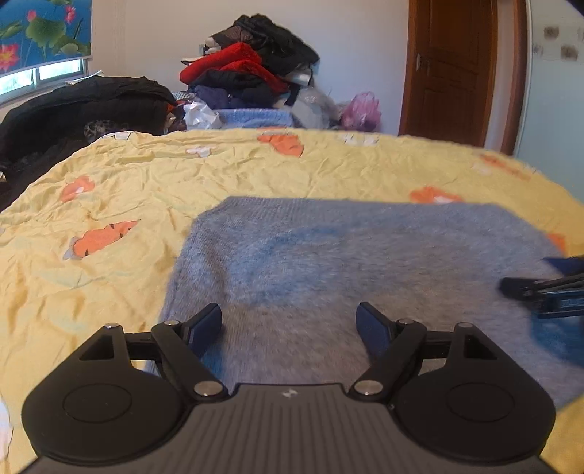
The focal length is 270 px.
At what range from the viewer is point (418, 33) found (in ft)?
5.153

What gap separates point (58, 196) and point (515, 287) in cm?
59.6

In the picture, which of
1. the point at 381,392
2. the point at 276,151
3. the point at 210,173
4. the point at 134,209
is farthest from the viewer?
the point at 276,151

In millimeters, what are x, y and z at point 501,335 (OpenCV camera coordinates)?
(147, 65, 138)

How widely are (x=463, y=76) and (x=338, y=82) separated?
1151mm

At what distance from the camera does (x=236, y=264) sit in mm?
198

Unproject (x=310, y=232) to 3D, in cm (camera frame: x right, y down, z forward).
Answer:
(1.8, -0.8, 23.4)

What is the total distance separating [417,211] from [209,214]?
0.735 ft

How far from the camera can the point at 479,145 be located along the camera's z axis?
6.637ft

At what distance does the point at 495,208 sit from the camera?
30.0cm

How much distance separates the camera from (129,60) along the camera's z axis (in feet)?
6.353

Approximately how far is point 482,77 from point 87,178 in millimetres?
2801

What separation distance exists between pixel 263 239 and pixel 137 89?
2.451 feet

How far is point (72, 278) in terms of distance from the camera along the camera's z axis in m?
0.189

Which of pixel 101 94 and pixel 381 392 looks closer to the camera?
pixel 381 392

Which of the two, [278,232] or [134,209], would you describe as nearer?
[278,232]

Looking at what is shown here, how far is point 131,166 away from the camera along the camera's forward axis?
399mm

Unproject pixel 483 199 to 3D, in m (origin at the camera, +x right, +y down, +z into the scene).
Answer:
(0.316, -0.068, 0.357)

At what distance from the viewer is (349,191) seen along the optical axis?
13.61 inches

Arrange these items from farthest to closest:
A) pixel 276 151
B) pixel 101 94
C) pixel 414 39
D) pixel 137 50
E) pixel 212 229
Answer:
pixel 137 50 → pixel 414 39 → pixel 101 94 → pixel 276 151 → pixel 212 229

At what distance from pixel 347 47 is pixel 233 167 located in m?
2.116

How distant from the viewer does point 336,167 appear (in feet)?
1.388

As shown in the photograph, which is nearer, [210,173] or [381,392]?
[381,392]
